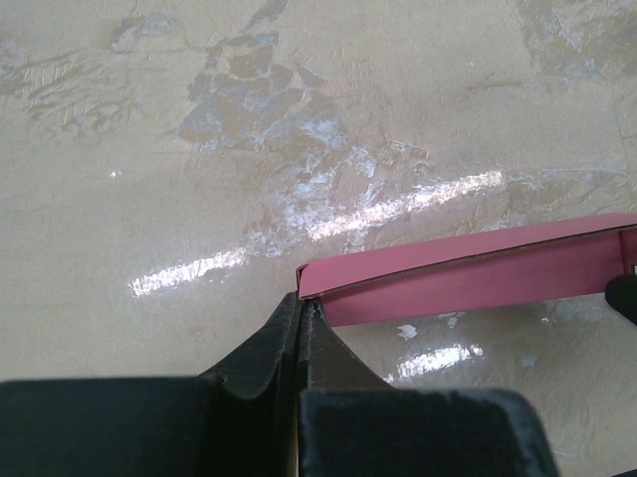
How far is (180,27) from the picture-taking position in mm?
253

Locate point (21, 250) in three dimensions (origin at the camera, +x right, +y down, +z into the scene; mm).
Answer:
(-191, 6, 242)

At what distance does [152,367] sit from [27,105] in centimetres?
19.0

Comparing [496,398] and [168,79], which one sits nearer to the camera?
[496,398]

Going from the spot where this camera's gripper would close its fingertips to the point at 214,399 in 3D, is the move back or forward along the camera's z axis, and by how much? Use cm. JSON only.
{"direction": "back", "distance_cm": 10.9}

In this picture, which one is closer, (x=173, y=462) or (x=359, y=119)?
(x=173, y=462)

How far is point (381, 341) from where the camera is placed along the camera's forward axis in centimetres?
22.5

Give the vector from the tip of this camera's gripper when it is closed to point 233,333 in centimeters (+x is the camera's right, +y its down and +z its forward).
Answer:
(-4.6, 3.0, 8.2)

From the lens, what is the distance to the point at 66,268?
23.9cm

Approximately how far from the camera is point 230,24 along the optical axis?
0.252 meters

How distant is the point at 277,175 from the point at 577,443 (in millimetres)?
231

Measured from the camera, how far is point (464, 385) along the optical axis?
0.220m

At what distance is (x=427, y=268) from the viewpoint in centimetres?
14.1

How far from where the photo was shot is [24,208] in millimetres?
245

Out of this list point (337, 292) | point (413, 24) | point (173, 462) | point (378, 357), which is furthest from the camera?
point (413, 24)

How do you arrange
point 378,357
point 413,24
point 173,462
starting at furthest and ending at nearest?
point 413,24
point 378,357
point 173,462

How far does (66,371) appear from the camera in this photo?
0.761 feet

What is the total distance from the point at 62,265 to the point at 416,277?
220 millimetres

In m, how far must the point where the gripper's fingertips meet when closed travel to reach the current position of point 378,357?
0.096

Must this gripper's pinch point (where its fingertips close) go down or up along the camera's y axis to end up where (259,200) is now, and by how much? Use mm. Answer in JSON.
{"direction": "up", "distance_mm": 50}

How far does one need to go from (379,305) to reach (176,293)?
0.141 metres

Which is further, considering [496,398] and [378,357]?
[378,357]

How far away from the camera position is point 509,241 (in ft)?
0.458

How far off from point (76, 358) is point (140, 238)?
82 millimetres

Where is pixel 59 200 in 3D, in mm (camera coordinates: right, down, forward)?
(-169, -26, 244)

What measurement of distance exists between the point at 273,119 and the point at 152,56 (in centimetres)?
9.3

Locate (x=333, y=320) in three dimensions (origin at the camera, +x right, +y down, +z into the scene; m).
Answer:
(0.003, 0.030, 0.150)
